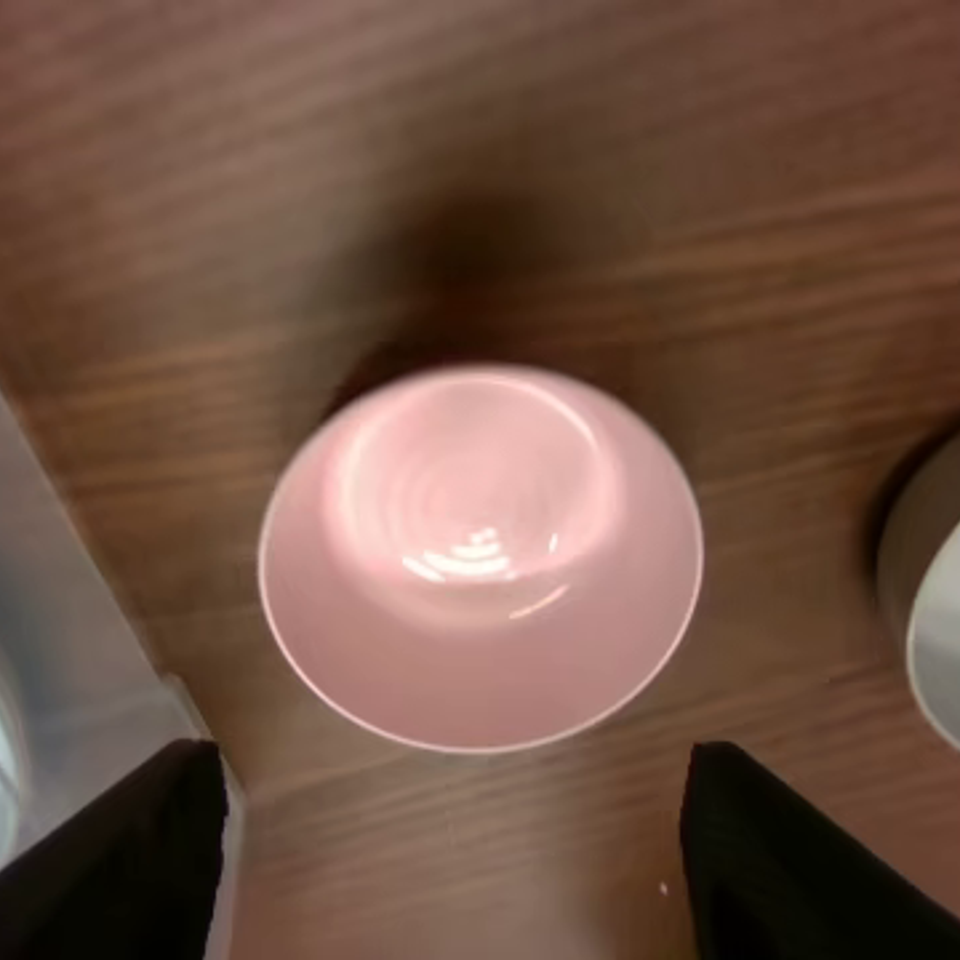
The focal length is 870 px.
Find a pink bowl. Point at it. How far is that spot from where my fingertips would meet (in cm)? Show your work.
Where the fingertips would meet: pixel (435, 794), depth ≈ 9.5 cm
Pink bowl: pixel (484, 521), depth ≈ 27.7 cm
Forward = object depth − fingertip depth = 27.7 − 9.5 = 18.2 cm
Right of the fingertips ≈ 1.5 cm
Down from the fingertips ≈ -2.1 cm
Straight-line distance = √(forward² + right² + down²) = √(18.2² + 1.5² + (-2.1)²) = 18.4 cm
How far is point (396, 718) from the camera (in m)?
0.257
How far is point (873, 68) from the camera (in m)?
0.225
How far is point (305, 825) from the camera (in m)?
0.329
